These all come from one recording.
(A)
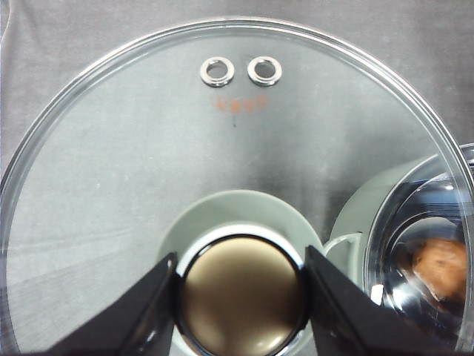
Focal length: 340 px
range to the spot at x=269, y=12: 486 millimeters
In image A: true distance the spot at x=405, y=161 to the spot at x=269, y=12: 281 millimeters
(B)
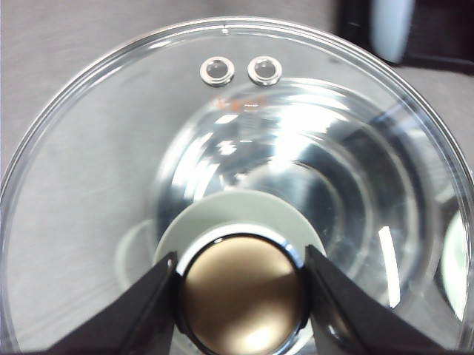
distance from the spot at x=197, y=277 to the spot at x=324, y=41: 142 millimeters
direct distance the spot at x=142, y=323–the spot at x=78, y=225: 379 millimeters
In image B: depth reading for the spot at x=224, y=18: 173 millimeters
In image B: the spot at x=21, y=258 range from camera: 407 millimeters
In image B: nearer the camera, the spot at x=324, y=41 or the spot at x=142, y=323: The spot at x=142, y=323
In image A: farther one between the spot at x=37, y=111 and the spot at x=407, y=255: The spot at x=37, y=111
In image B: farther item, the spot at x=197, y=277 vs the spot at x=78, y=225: The spot at x=78, y=225
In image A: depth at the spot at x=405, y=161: 439 millimeters
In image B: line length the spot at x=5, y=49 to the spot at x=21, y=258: 281 millimeters
